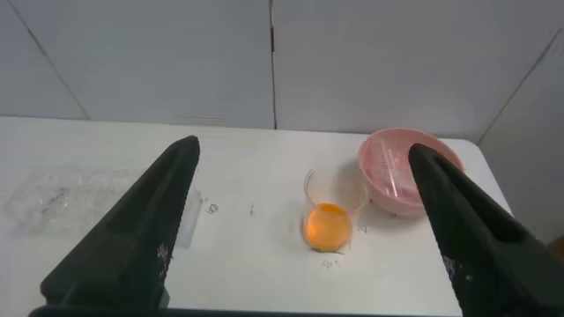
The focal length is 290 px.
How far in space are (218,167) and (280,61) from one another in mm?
213

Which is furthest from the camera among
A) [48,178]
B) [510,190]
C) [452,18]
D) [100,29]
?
[510,190]

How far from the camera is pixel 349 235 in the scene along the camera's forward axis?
0.409 m

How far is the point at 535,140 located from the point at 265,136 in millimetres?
520

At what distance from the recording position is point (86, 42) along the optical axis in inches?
18.43

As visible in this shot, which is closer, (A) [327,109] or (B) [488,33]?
(B) [488,33]

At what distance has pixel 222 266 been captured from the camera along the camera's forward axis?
1.296ft

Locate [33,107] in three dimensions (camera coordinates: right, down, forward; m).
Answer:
(-0.510, -0.112, 0.586)

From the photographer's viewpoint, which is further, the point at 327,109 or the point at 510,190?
the point at 510,190

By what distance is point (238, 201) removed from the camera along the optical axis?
46.5 centimetres

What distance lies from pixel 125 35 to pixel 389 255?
0.524 metres

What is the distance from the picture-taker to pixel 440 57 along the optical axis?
0.436 meters

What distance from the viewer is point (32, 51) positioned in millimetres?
492

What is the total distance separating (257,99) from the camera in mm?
522

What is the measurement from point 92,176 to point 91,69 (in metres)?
0.192

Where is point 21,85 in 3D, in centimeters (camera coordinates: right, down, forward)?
(-50.2, -14.8, 55.0)

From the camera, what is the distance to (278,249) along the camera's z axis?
16.13 inches
